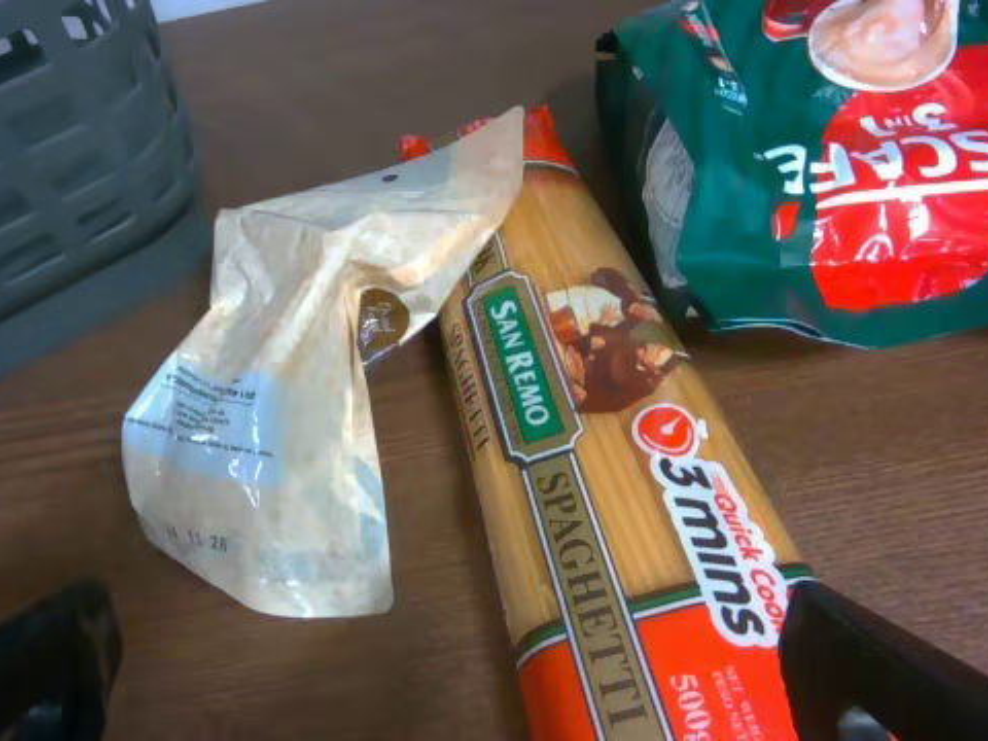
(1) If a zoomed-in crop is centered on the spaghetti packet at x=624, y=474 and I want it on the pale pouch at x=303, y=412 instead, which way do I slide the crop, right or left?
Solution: Left.
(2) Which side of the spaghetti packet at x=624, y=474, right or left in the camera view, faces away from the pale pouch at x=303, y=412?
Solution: Right.
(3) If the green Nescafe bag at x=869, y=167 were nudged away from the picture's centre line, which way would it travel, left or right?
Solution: Right.
